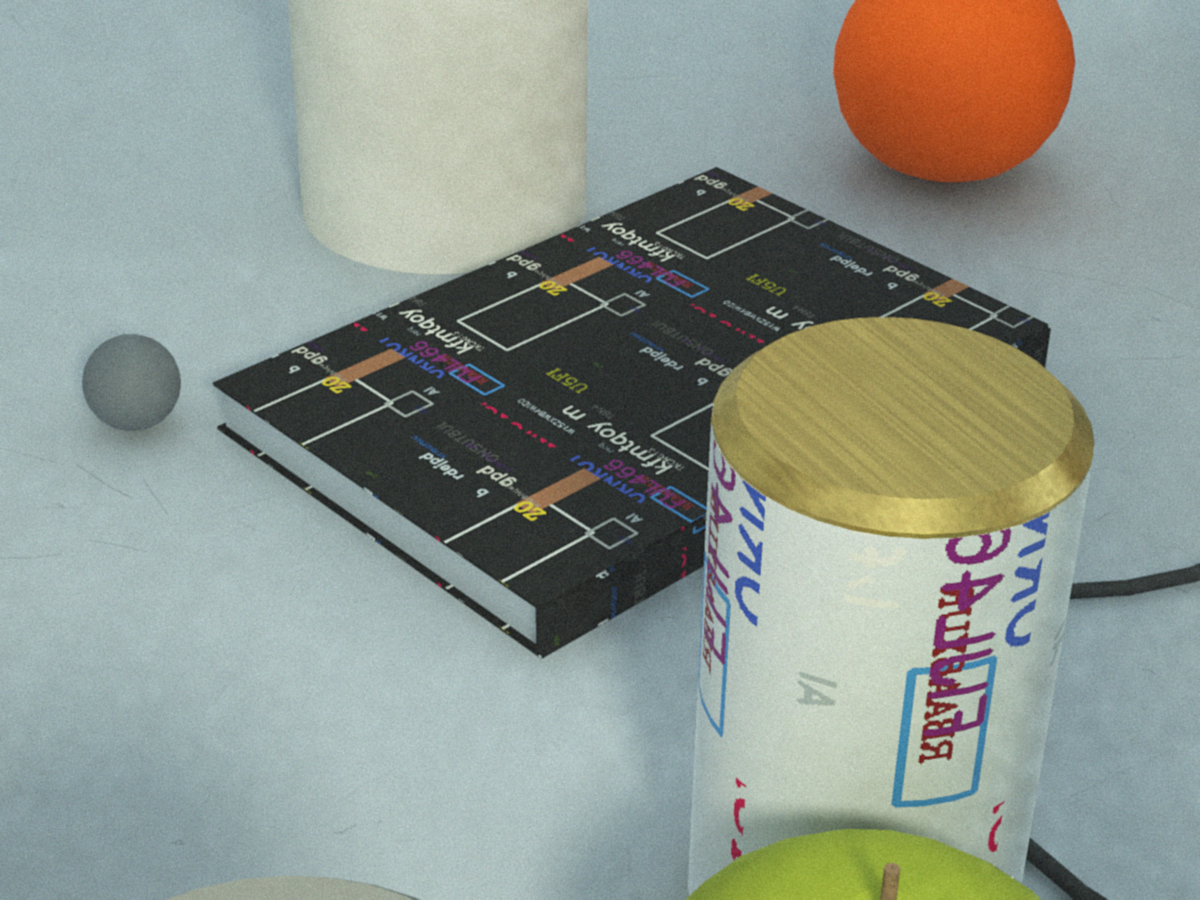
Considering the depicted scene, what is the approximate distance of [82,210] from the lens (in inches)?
27.33

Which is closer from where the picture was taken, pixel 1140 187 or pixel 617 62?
pixel 1140 187

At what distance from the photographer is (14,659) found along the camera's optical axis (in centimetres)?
51.1

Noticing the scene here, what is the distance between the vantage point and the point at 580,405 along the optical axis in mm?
577

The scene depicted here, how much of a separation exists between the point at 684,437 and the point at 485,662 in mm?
88

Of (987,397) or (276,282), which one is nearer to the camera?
(987,397)

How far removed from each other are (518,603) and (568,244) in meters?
0.17

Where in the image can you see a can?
(883, 589)

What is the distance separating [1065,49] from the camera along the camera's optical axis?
0.69 m

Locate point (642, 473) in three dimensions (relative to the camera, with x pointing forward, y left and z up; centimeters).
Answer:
(55.1, -1.1, -0.6)

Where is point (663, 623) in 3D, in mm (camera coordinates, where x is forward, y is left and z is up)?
(526, -15, -41)

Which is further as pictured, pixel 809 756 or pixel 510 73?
pixel 510 73

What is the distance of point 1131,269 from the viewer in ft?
2.21

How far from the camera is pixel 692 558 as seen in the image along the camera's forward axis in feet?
1.77

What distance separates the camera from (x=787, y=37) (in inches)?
32.05

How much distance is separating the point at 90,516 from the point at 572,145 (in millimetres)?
196

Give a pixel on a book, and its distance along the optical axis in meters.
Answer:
[573, 396], 0.581 meters

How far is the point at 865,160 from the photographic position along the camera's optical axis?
2.398 ft

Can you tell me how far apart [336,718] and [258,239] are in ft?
0.75
